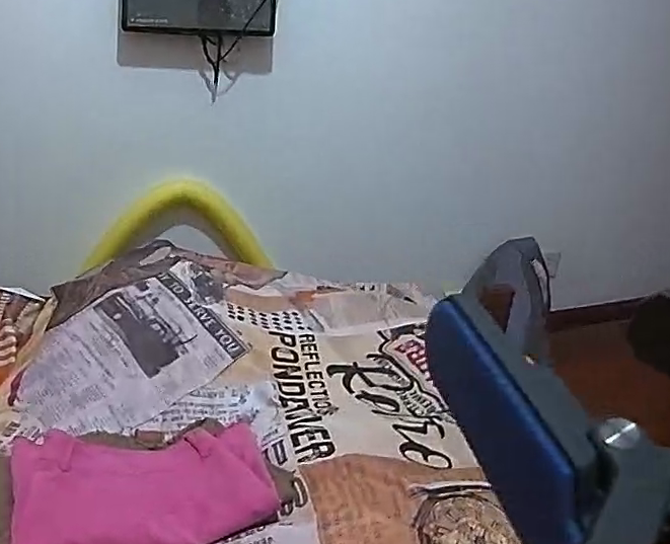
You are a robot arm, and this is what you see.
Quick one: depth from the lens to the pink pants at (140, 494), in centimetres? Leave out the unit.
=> 57.2
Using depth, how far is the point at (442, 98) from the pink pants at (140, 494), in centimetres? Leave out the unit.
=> 150.7
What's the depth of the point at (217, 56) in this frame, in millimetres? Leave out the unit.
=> 1572
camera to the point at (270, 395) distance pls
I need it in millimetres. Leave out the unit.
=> 828
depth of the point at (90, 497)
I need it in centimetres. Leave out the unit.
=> 55.1
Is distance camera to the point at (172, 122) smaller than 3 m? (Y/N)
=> Y
